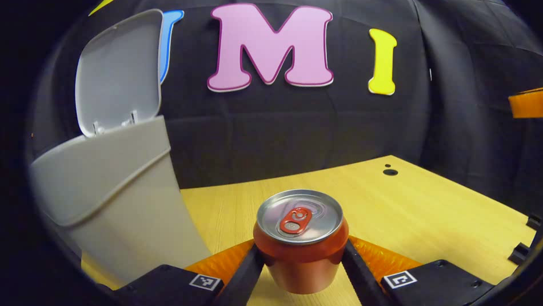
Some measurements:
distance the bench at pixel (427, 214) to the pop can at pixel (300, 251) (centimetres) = 45.3
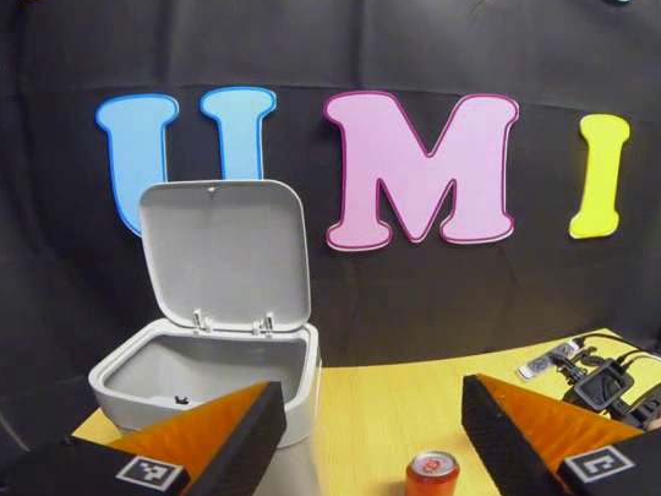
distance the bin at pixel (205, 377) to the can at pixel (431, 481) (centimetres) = 31.5
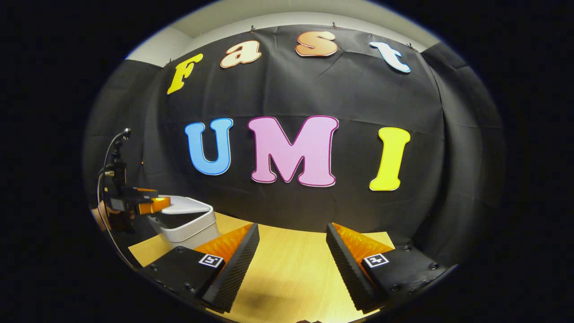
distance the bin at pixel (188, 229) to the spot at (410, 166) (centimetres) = 81.5
